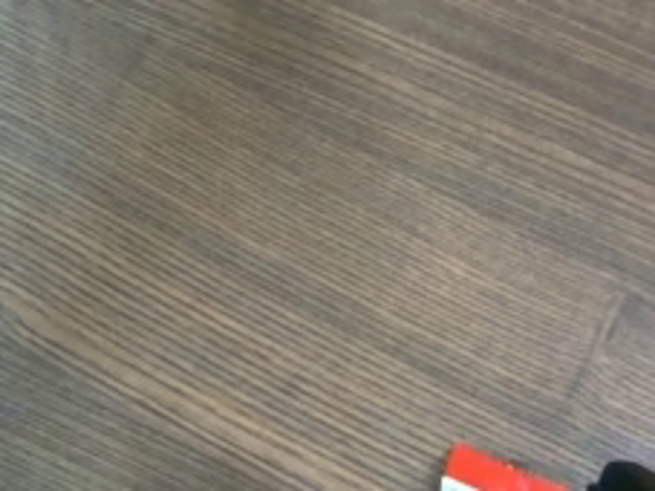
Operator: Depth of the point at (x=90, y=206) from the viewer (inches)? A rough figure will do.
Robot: Its depth is about 11 in.
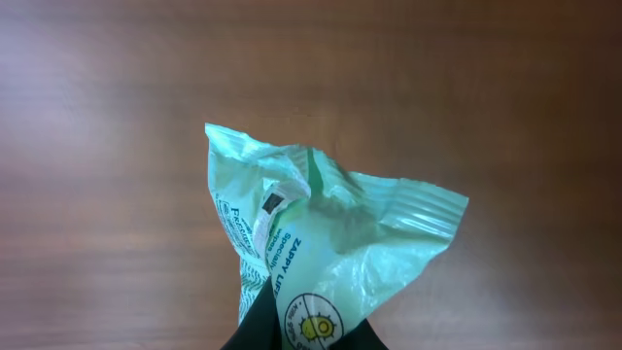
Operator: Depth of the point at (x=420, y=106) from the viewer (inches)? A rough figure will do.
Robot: Its depth is about 9 in.
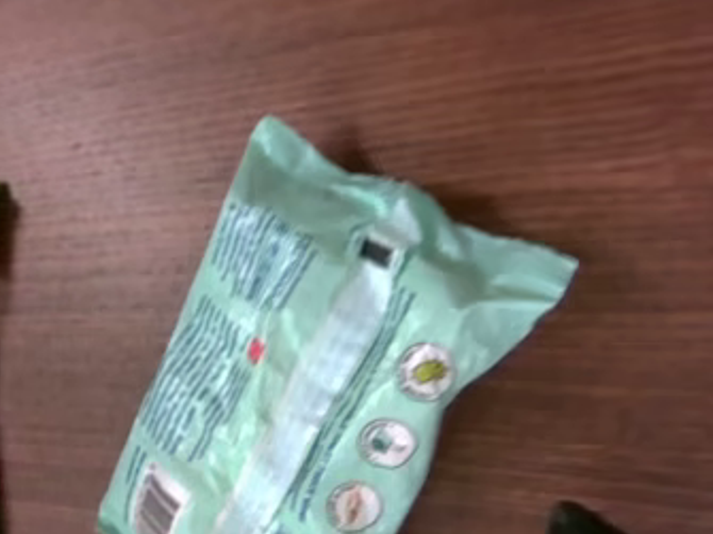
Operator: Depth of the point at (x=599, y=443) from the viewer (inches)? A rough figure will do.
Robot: Its depth is about 7 in.
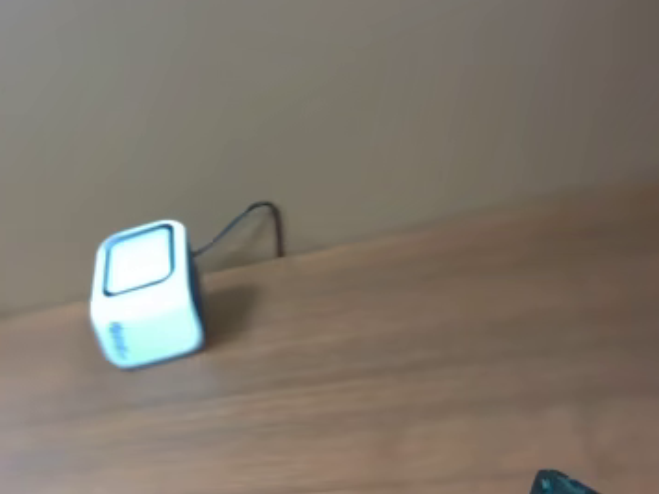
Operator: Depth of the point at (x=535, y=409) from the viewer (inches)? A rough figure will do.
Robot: Its depth is about 14 in.
